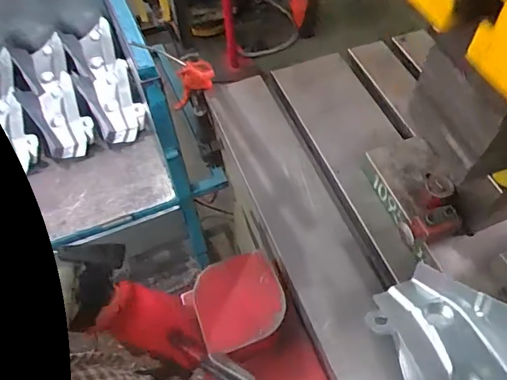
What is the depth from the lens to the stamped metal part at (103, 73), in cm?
121.1
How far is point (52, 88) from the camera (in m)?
1.123
